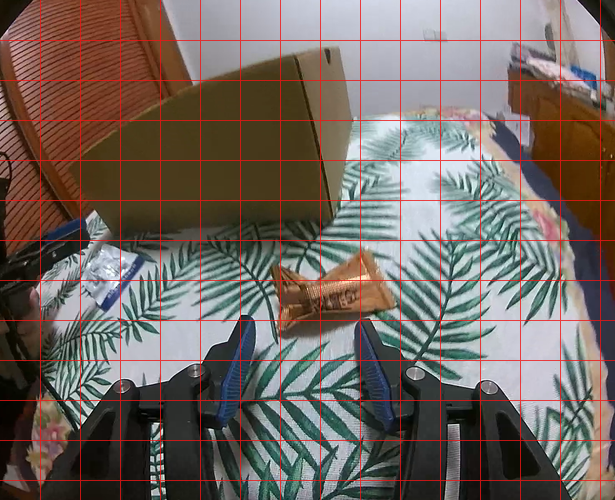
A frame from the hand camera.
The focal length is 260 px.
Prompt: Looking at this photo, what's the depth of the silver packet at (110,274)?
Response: Close to 20.2 cm.

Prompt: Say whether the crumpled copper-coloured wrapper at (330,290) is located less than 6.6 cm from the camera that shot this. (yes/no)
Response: No

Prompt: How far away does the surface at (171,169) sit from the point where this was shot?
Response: That's 18.3 cm.

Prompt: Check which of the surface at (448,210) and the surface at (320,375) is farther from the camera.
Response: It's the surface at (448,210).

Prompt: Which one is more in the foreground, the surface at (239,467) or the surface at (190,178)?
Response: The surface at (239,467), it seems.

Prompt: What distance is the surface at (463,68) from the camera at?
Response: 127.7 cm, roughly.

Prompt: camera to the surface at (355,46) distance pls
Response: It's 138.7 cm away.

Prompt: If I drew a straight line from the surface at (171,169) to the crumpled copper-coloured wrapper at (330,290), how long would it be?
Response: Around 16.0 cm.

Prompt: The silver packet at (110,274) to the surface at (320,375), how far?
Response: Close to 22.3 cm.

